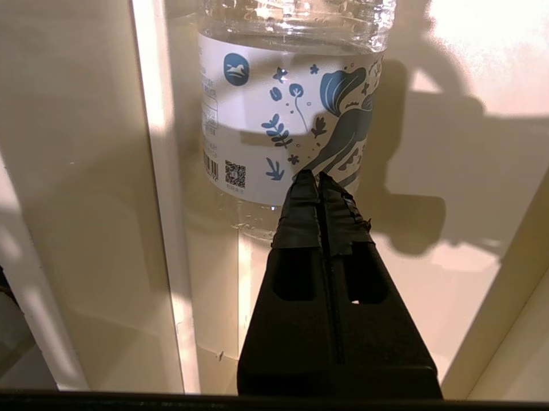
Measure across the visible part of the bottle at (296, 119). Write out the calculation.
Physical size ≈ 6.1 cm
Edge pixels: (202, 119), (370, 119)
Size in pixels = 370 - 202 = 168 px
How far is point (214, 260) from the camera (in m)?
0.204
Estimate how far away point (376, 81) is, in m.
0.126
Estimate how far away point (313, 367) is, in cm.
6.3
